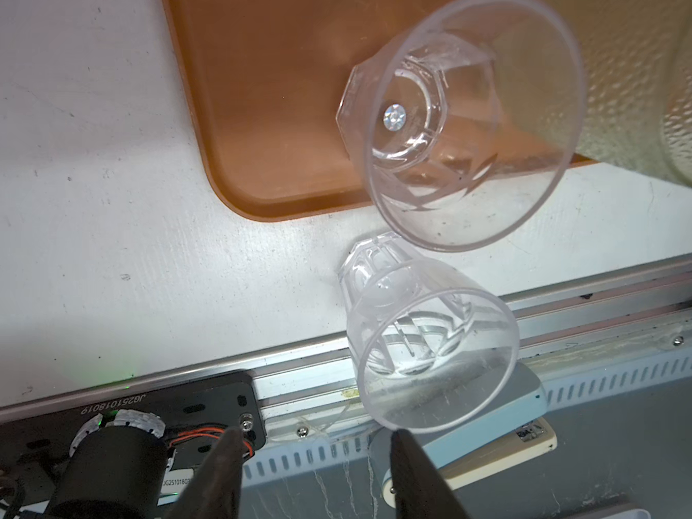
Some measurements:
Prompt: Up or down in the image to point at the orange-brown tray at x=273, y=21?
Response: Up.

